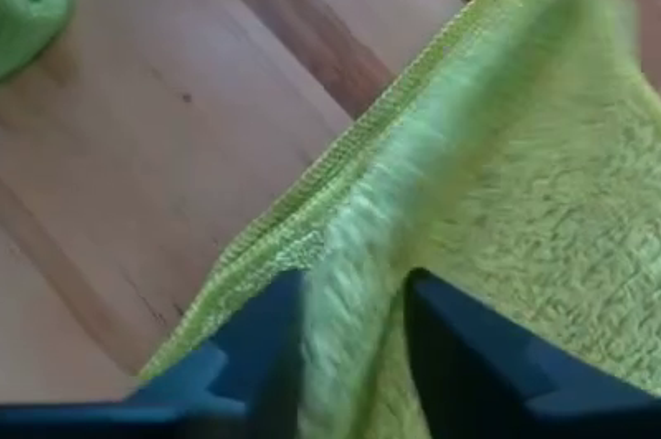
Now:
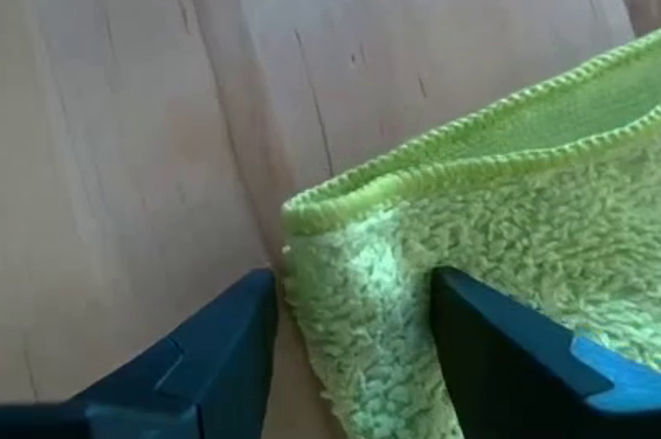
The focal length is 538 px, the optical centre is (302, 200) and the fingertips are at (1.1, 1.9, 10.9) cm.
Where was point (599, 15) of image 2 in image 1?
[309, 105]
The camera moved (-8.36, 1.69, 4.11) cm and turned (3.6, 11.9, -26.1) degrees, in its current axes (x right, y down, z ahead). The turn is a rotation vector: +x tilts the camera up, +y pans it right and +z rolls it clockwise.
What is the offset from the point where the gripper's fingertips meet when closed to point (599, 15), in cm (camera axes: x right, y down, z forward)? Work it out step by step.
Match in image 1: (309, 105)
Lens distortion: small
With the camera's turn undone = (309, 105) rotated by (-3.6, -11.9, 26.1) degrees = (234, 125)
Disparity in x = 234 - 599 = -365 px
Pixels from centre = 234 - 302 = -68 px
Depth = (focal length * move right - pixels from centre * move ahead) / disparity = (538 * (-8.36) - (-68) * 4.11) / (-365) = (-4497.68 - (-279.48)) / (-365) = -4218.2 / (-365) = 11.6 cm
Right of the camera = (x - centre x) * depth / focal length = (599 - 302) * 11.6 / 538 = 6.4 cm
Down from the camera = (y - centre y) * depth / focal length = (15 - 200) * 11.6 / 538 = -4.0 cm
Offset = (right, down, depth) - fingertips = (6.4, -4.0, 11.6) - (1.1, 1.9, 10.9) = (5.3, -5.9, 0.7) cm
If I closed now, would that point be between the fingertips? no
